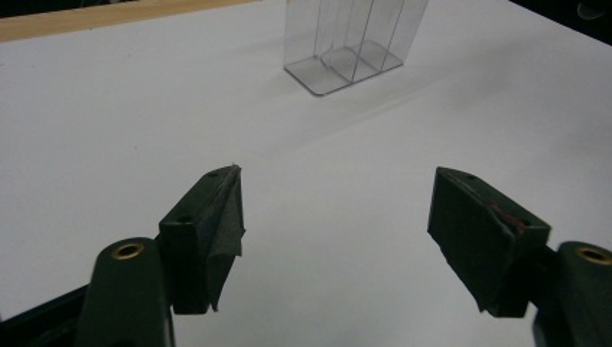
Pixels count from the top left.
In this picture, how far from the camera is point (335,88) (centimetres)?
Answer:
Point (335,88) sits about 29.6 centimetres away.
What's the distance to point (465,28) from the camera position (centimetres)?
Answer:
Around 43.0 centimetres.
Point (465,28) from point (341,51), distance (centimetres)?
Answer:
About 27.2 centimetres.
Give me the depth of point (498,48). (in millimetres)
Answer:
Maybe 404 millimetres.
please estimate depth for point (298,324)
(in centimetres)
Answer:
Maybe 16.3 centimetres.
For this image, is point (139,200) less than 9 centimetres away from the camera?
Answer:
nope
